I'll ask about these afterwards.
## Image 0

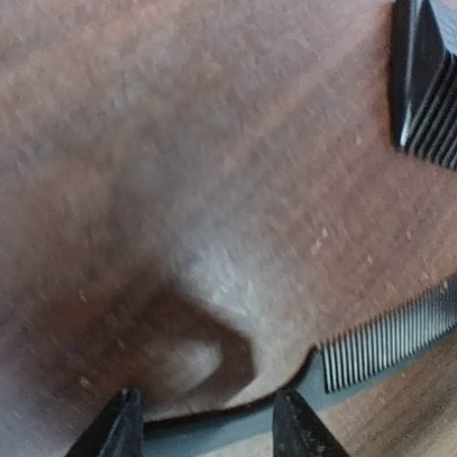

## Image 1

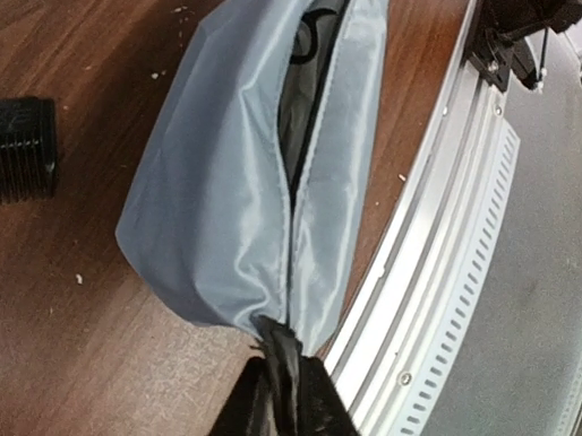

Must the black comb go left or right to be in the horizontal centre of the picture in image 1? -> right
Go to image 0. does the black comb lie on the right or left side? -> right
